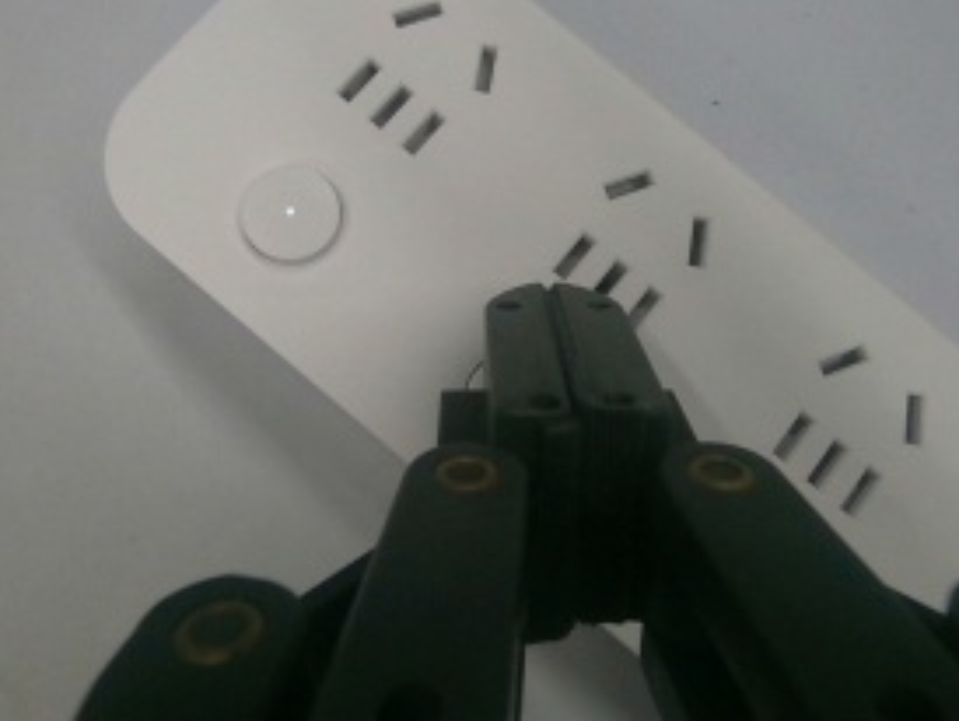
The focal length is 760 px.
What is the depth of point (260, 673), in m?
0.052
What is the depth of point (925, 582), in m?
0.108
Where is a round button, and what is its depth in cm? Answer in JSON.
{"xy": [292, 211], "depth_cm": 10.9}
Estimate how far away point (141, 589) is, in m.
0.130
